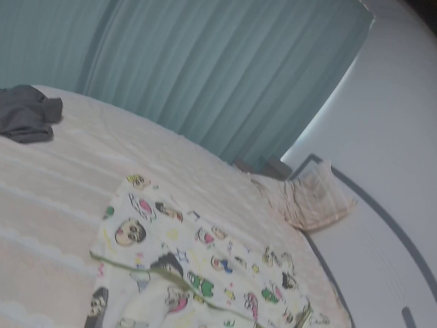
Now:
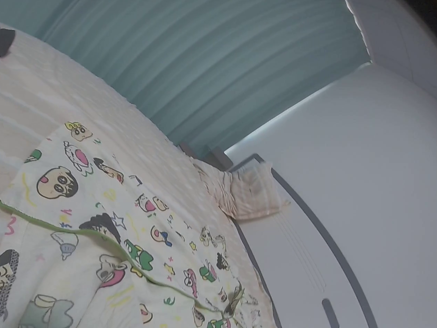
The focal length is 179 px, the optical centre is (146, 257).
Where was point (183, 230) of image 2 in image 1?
[244, 254]
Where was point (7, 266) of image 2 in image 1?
[100, 298]
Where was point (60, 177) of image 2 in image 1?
[131, 227]
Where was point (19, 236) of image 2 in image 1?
[107, 276]
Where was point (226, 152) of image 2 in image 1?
[282, 160]
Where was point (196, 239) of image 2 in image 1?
[259, 261]
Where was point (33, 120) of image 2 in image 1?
[101, 179]
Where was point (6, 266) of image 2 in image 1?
[100, 298]
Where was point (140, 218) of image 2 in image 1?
[200, 250]
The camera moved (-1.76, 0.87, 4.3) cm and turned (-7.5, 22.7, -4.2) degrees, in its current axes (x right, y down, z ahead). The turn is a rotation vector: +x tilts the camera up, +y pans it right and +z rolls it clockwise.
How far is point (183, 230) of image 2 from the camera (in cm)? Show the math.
Match in image 1: (244, 254)
Lens distortion: too large to triangulate
Depth by eye ~ 36.7 cm
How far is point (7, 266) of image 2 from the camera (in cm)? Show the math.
Match in image 1: (100, 298)
Lens distortion: too large to triangulate
Depth by eye ~ 10.5 cm
